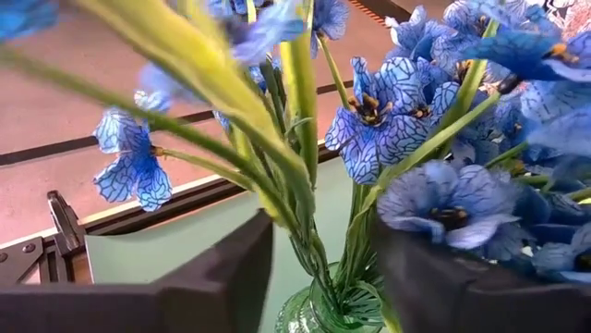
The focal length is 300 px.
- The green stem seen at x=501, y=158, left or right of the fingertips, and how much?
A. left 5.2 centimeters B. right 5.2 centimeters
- B.
